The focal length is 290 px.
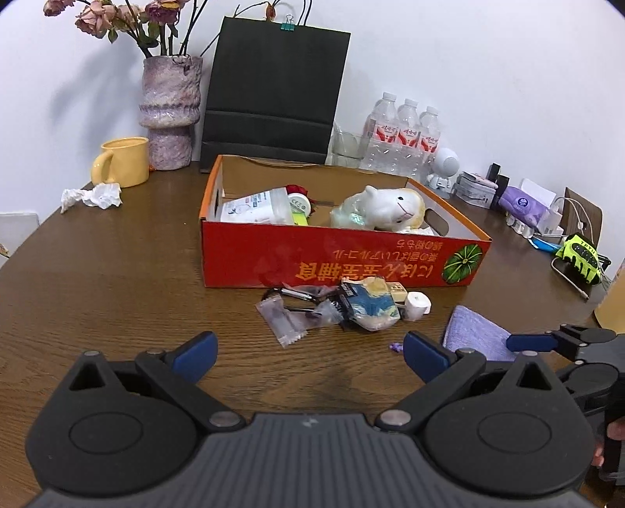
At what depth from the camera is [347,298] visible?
250 millimetres

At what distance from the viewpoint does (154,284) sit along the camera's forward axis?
254 mm

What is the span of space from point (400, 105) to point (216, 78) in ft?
1.473

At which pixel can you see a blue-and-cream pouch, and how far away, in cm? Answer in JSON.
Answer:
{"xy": [371, 306], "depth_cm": 24.5}

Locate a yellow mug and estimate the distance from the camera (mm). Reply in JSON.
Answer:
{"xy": [121, 162], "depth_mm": 406}

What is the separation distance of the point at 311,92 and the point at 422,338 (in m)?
0.524

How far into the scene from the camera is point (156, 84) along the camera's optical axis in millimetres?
419

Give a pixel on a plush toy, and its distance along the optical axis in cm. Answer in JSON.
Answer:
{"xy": [384, 205], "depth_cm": 33.4}

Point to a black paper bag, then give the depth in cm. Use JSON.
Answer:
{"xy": [273, 93], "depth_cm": 49.2}

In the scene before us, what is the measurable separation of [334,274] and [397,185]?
0.291 metres

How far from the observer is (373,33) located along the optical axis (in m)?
0.529

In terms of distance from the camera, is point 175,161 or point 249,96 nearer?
point 249,96

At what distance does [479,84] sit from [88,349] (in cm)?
98.2

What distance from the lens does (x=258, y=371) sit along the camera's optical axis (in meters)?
0.201

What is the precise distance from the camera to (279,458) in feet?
0.152

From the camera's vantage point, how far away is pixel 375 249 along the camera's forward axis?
0.277 m

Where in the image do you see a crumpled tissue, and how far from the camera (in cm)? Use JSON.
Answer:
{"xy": [93, 195], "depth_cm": 35.8}

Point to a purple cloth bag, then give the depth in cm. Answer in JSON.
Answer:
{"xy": [472, 334], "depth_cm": 25.9}

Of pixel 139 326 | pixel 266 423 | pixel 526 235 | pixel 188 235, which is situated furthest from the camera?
pixel 526 235

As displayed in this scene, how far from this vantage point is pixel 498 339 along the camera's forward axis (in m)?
0.258

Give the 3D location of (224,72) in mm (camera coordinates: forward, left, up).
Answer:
(451, 166, 357)

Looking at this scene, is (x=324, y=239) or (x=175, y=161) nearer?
(x=324, y=239)

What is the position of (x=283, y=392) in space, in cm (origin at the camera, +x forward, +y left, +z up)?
(19.0, 2.0, -9.2)
